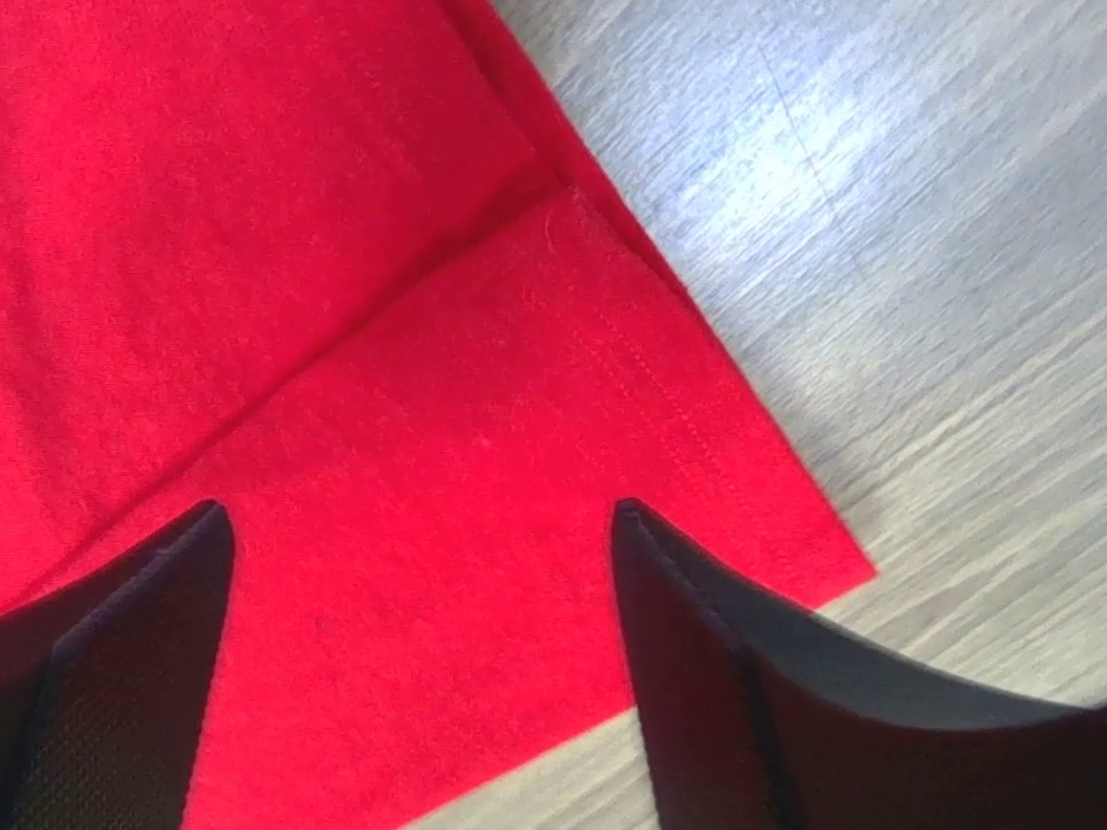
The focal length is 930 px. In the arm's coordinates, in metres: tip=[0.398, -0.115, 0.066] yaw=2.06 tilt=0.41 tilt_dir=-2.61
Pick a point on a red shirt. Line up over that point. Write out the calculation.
Red shirt: at (543, 439)
Going straight down, the gripper lands at: (434, 386)
Error right in the image ≈ 0.023 m
Error up in the image ≈ -0.014 m
Image right, in the arm's axes = (cos(yaw), sin(yaw)) = (cos(2.06), sin(2.06)) = (-0.470, 0.883)
Image up, in the arm's axes = (-sin(yaw), cos(yaw)) = (-0.883, -0.470)
Move = error right * image right + error up * image up = 0.023 * (-0.470, 0.883) + (-0.014) * (-0.883, -0.470) = (0.002, 0.027) m
New position = tip + move = (0.398, -0.115) + (0.002, 0.027) = (0.400, -0.088) m
Distance to move = sqrt(0.002^2 + 0.027^2) = 0.027 m
Already lined up (within 0.02 m)? 0.027 >= 0.02, so no
